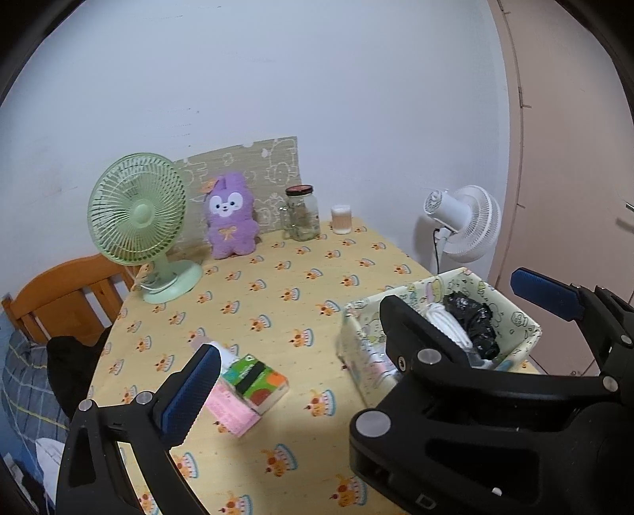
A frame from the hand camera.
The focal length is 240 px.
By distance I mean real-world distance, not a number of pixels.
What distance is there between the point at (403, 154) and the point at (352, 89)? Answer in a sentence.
The distance from the point at (403, 154) to the point at (352, 89) is 29.0 cm.
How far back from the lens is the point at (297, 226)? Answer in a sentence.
Relative to the camera, the point at (297, 226) sits at a depth of 63.6 cm.
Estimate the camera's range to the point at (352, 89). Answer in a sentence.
Along the camera's viewing axis, the point at (352, 89) is 57.4 cm out.
